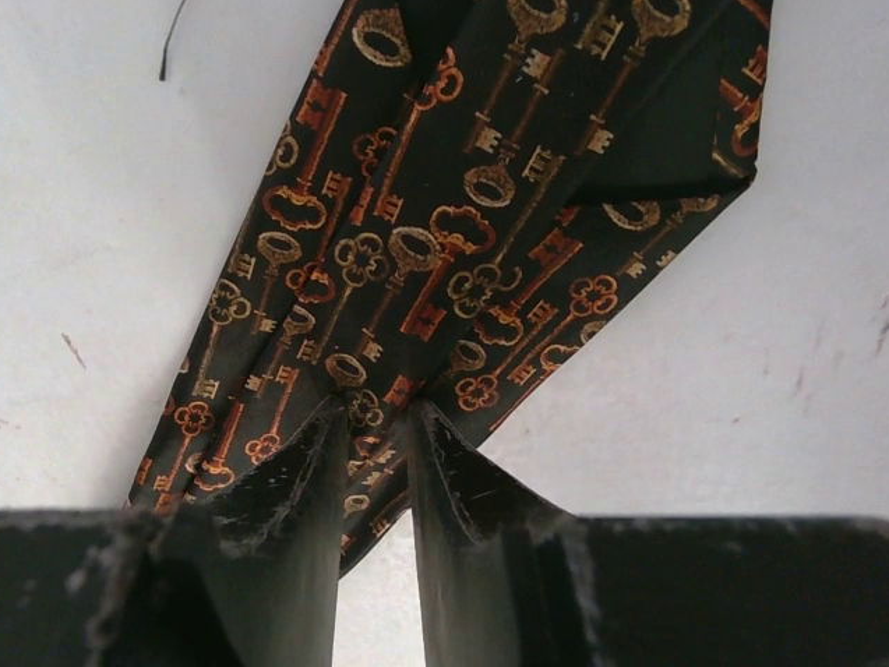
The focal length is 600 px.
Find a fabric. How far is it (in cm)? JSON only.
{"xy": [518, 147], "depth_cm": 11.0}
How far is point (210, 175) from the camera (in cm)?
12.3
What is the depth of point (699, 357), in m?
0.14
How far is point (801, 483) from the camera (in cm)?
15.7
